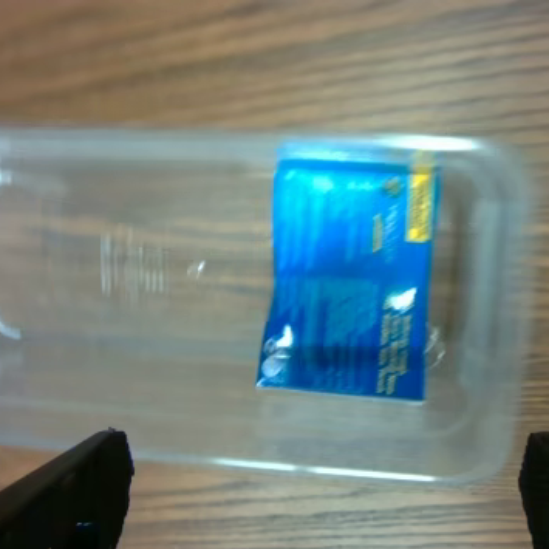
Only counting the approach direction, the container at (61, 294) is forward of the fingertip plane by 20.5 centimeters.
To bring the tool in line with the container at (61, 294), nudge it left.
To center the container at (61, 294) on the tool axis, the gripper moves 16.2 centimeters to the left and 6.8 centimeters down.
